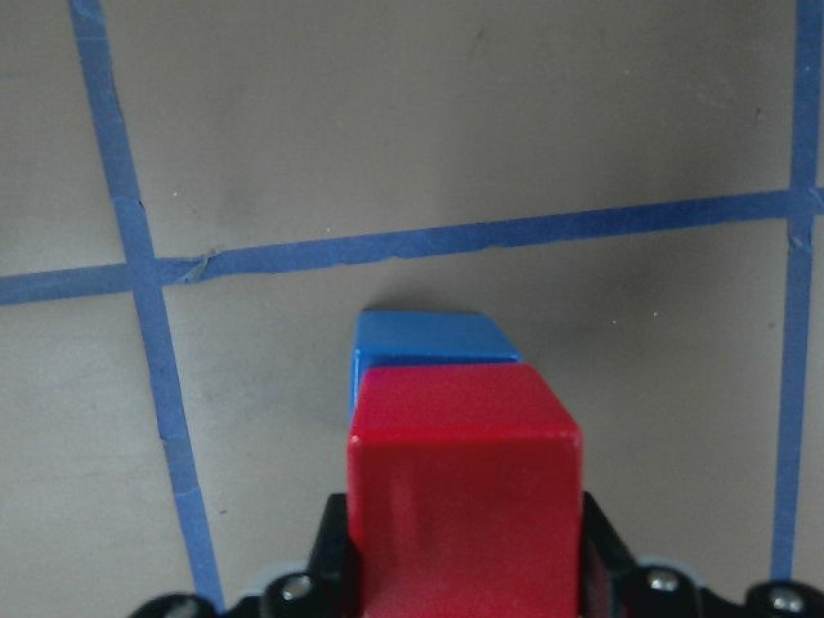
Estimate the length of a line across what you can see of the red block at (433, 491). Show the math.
True size ≈ 5.0 cm
Endpoints: (349, 491), (581, 491)
Size in the image = 581 - 349 = 232 px
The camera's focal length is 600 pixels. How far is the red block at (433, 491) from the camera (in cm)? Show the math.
Distance = focal length · true size / size in the image = 600 · 5.0 / 232 = 12.9 cm
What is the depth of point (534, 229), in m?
0.21
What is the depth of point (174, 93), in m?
0.19
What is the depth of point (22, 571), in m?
0.23
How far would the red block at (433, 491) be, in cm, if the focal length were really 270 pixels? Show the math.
Distance = focal length · true size / size in the image = 270 · 5.0 / 232 = 5.8 cm
